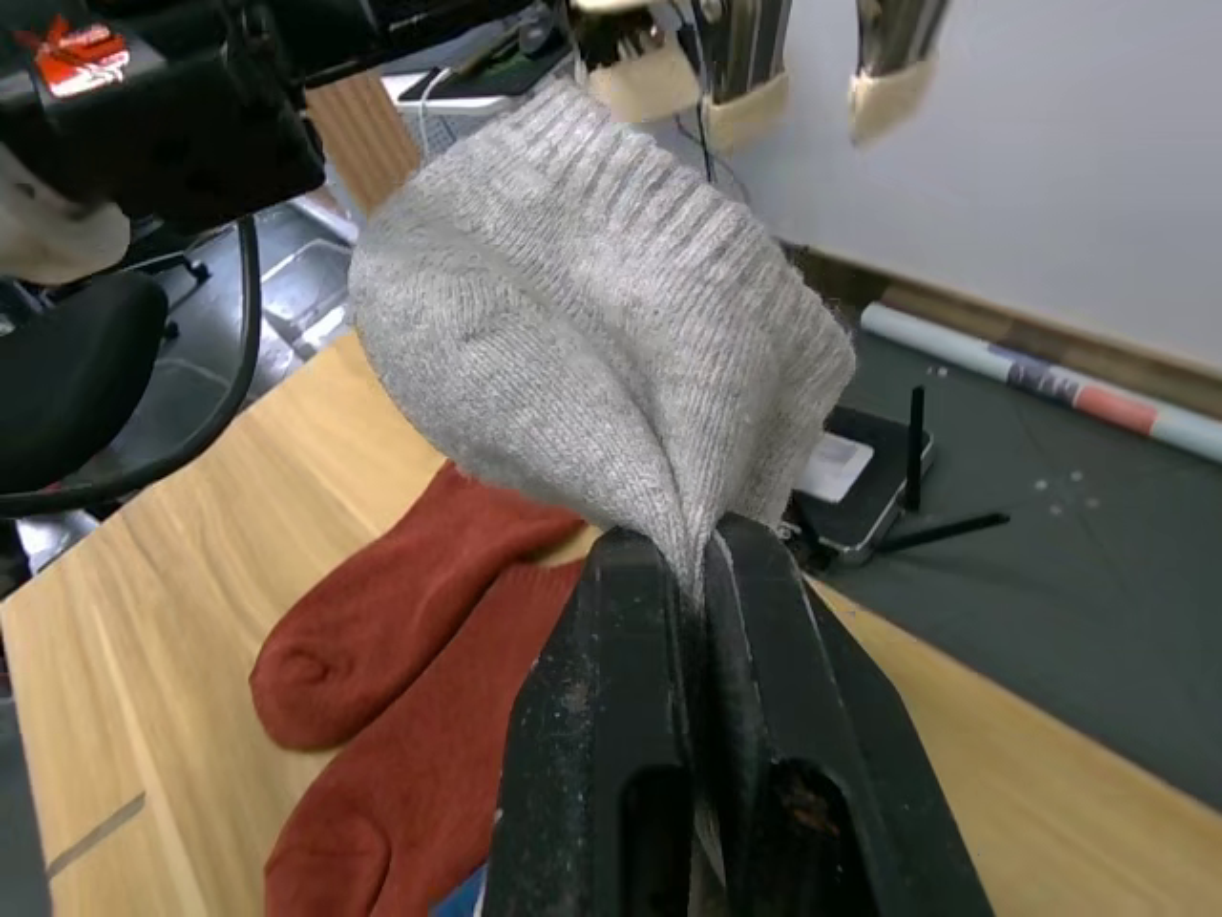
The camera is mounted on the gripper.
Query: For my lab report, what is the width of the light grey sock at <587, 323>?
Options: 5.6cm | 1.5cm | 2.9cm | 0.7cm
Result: 5.6cm
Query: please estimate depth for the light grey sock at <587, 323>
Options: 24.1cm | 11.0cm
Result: 11.0cm
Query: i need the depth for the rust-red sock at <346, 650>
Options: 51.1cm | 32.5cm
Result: 32.5cm
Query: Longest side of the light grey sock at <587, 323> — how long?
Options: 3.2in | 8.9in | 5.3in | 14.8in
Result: 3.2in
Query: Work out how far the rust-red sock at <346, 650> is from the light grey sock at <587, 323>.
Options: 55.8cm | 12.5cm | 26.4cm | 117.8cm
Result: 26.4cm
